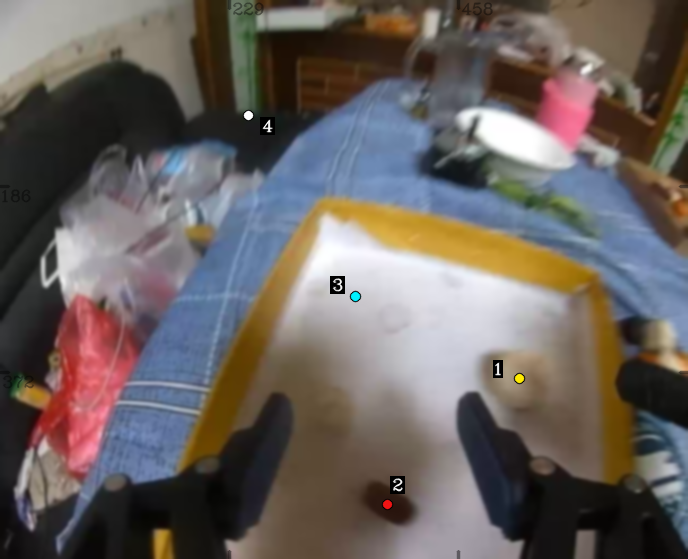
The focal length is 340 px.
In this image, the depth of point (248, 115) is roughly 0.939 meters.
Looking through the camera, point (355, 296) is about 0.235 meters away.
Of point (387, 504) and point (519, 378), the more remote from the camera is point (519, 378).
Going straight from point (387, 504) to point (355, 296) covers 0.139 meters.
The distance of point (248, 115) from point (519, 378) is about 1.043 meters.
